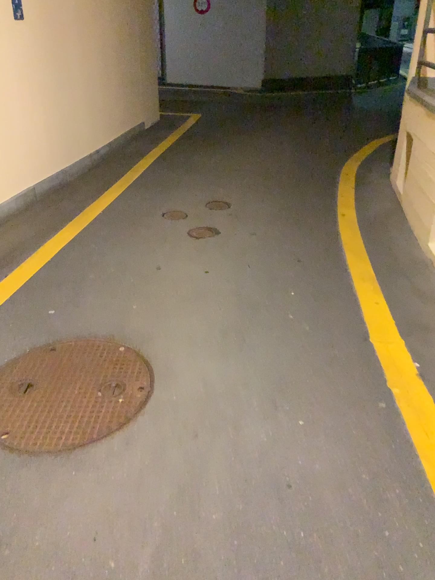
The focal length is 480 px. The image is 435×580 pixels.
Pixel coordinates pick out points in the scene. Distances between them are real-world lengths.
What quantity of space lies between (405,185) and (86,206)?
109 inches

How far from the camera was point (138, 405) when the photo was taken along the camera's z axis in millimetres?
2062

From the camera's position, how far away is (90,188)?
185 inches

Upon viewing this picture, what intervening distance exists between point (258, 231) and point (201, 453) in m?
2.27

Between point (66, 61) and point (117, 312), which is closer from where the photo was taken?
point (117, 312)

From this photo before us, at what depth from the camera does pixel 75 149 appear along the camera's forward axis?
4980 mm

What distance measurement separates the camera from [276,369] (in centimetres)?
227

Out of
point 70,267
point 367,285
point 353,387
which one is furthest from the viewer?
point 70,267

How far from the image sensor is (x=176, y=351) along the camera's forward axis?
2408mm

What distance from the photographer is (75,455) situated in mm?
1812

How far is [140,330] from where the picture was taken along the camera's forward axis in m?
2.57

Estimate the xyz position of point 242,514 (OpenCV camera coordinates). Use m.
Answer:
(0.09, 0.76, 1.59)

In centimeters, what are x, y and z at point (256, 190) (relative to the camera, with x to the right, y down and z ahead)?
(38, -90, 466)

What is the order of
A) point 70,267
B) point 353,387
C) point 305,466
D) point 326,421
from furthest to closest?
point 70,267 → point 353,387 → point 326,421 → point 305,466

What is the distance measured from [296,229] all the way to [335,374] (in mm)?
1801

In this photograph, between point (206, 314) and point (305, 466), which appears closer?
point (305, 466)

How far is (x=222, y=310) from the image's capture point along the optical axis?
274 centimetres

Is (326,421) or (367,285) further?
(367,285)

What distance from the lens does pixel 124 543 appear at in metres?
1.49

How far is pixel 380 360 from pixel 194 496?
1146 mm

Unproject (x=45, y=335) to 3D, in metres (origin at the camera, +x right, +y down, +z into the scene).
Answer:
(-0.90, 0.27, 2.53)

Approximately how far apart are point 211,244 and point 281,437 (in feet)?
6.29

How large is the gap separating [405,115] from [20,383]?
3.74 meters
